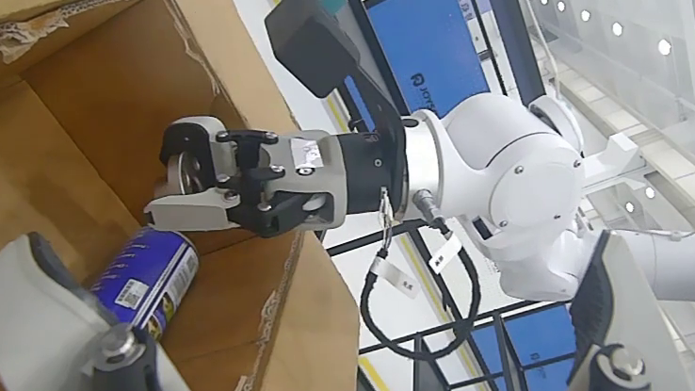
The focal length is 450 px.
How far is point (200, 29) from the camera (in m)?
0.356
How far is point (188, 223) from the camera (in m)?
0.271
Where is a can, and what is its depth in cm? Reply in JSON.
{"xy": [145, 283], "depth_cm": 33.9}
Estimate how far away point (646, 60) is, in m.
5.442
